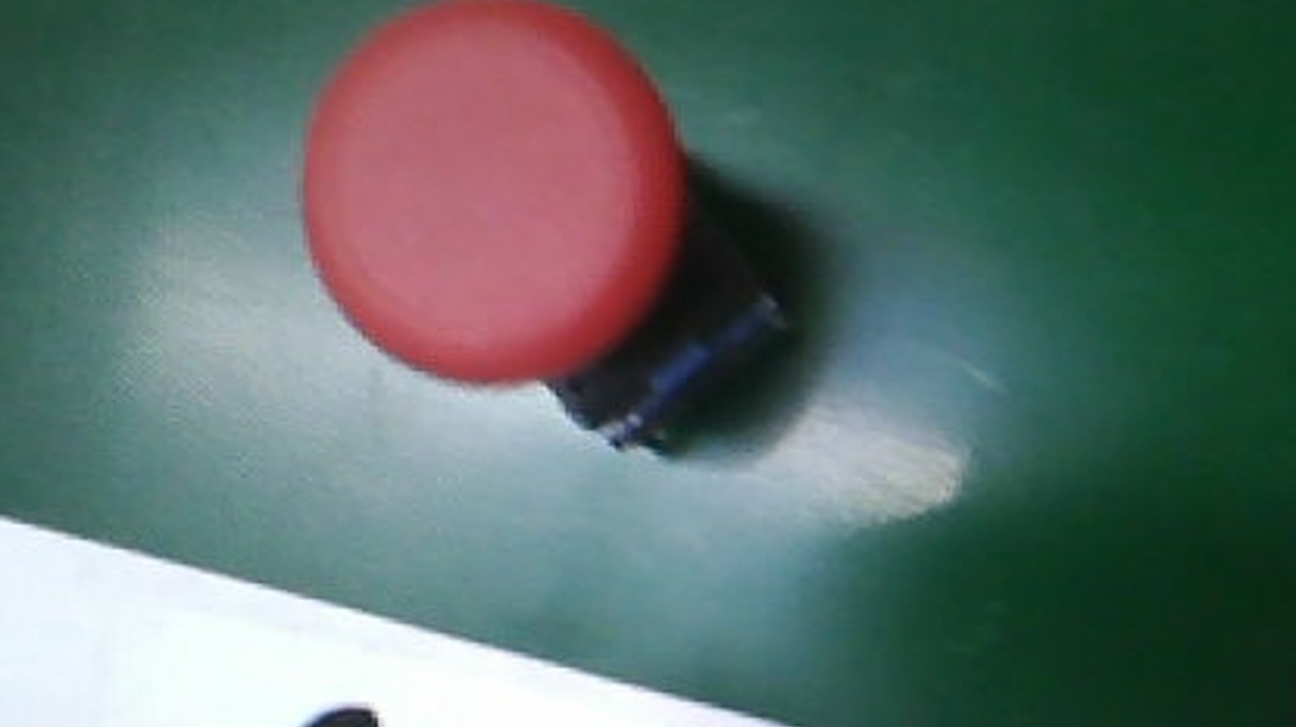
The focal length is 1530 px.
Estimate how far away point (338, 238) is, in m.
0.149
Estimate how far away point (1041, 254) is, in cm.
22.2
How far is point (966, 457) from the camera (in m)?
0.220
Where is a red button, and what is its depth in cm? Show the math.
Position in the image: (494, 170)
Endpoints: (304, 187), (685, 187)
Size in pixels = 685 - 304 = 381 px
Actual size ≈ 3.7 cm
Distance = focal length * actual size / size in pixels = 1530 * 3.7 / 381 = 14.9 cm
